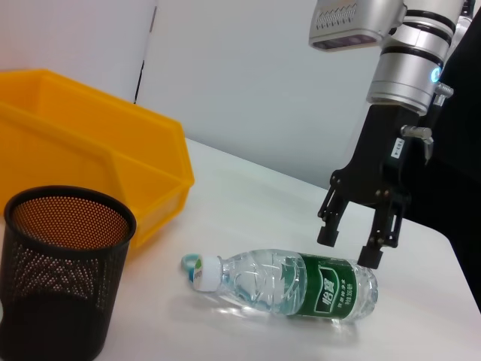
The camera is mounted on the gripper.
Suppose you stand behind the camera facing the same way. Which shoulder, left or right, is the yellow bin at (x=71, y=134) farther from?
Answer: Right
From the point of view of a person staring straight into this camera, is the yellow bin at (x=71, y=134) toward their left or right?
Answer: Right
